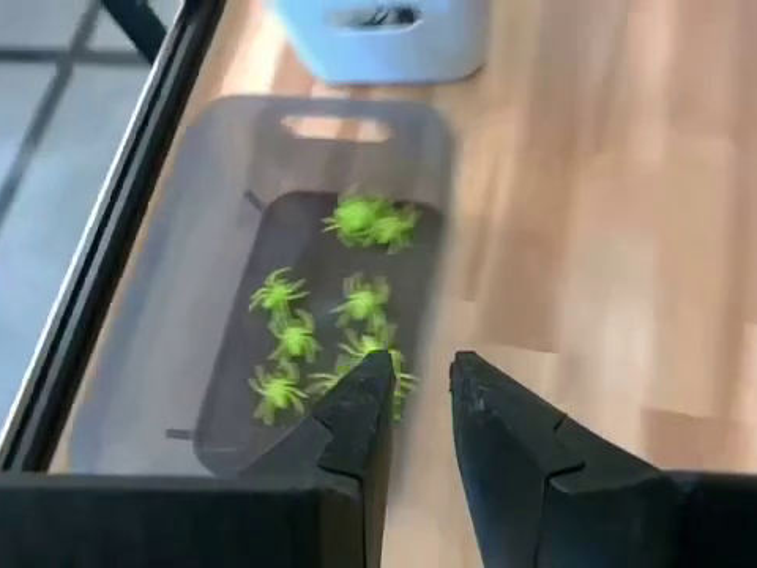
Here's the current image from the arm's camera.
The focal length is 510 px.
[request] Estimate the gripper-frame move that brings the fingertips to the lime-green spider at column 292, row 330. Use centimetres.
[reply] left: 6.1 cm, down: 6.8 cm and forward: 17.3 cm
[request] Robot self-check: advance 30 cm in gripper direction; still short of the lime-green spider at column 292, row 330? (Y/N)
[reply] N
